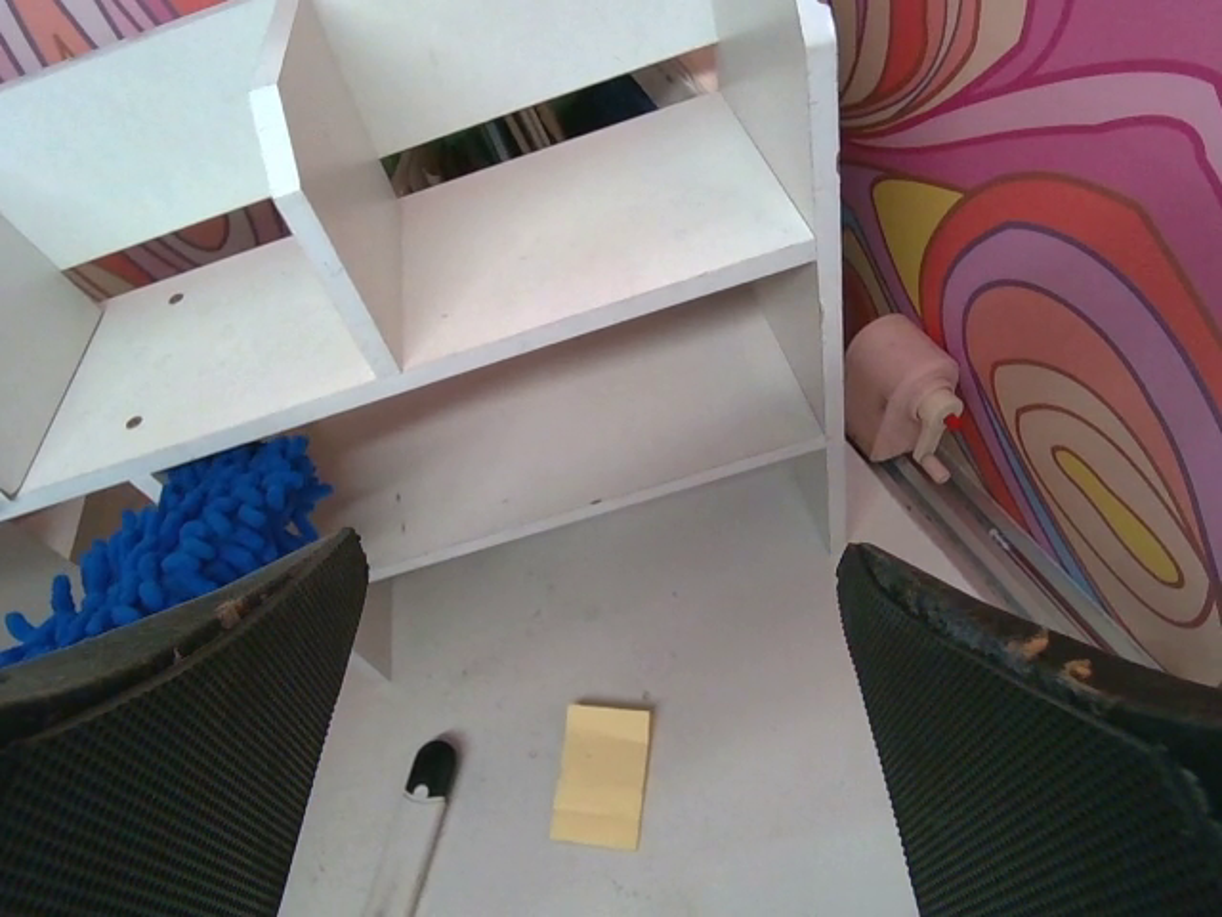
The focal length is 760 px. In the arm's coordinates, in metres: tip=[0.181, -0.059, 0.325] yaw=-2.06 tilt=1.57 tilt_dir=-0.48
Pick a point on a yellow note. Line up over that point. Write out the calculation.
Yellow note: at (604, 763)
Going straight down, the gripper lands at: (761, 885)
Error right in the picture ≈ -0.084 m
Error up in the picture ≈ 0.066 m
Picture right, in the arm's axes = (cos(yaw), sin(yaw)) = (cos(-2.06), sin(-2.06)) = (-0.470, -0.883)
Picture up, in the arm's axes = (-sin(yaw), cos(yaw)) = (0.883, -0.470)
Move = error right × picture right + error up × picture up = -0.084 × (-0.470, -0.883) + 0.066 × (0.883, -0.470) = (0.098, 0.043) m
Target = tip + move = (0.181, -0.059) + (0.098, 0.043) = (0.279, -0.016) m
Length of the move = √(0.098² + 0.043²) = 0.107 m
Lined up to begin with (within 0.02 m)? 0.107 ≥ 0.02, so no
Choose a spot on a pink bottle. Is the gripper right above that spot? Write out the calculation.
Pink bottle: at (902, 381)
Going straight down, the gripper lands at: (761, 885)
Error right in the picture ≈ 0.127 m
Error up in the picture ≈ 0.273 m
Picture right, in the arm's axes = (cos(yaw), sin(yaw)) = (cos(-2.06), sin(-2.06)) = (-0.470, -0.883)
Picture up, in the arm's axes = (-sin(yaw), cos(yaw)) = (0.883, -0.470)
Move = error right × picture right + error up × picture up = 0.127 × (-0.470, -0.883) + 0.273 × (0.883, -0.470) = (0.181, -0.240) m
Target = tip + move = (0.181, -0.059) + (0.181, -0.240) = (0.362, -0.299) m
Length of the move = √(0.181² + (-0.240)²) = 0.301 m
Lined up (within 0.02 m)? 0.301 ≥ 0.02, so no
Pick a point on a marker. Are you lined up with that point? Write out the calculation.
Marker: at (409, 849)
Going straight down, the gripper lands at: (761, 885)
Error right in the picture ≈ -0.197 m
Error up in the picture ≈ 0.022 m
Picture right, in the arm's axes = (cos(yaw), sin(yaw)) = (cos(-2.06), sin(-2.06)) = (-0.470, -0.883)
Picture up, in the arm's axes = (-sin(yaw), cos(yaw)) = (0.883, -0.470)
Move = error right × picture right + error up × picture up = -0.197 × (-0.470, -0.883) + 0.022 × (0.883, -0.470) = (0.112, 0.164) m
Target = tip + move = (0.181, -0.059) + (0.112, 0.164) = (0.293, 0.105) m
Length of the move = √(0.112² + 0.164²) = 0.199 m
Lined up (within 0.02 m)? 0.199 ≥ 0.02, so no
